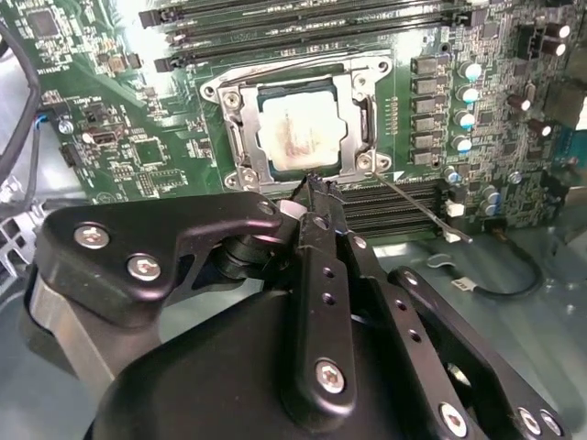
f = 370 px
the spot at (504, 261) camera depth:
22.5 cm
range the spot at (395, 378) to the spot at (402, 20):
17.0 cm
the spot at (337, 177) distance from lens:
22.1 cm
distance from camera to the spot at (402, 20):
17.8 cm
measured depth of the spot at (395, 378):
7.4 cm
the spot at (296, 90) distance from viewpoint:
19.5 cm
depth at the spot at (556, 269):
20.4 cm
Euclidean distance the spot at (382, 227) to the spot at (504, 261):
7.8 cm
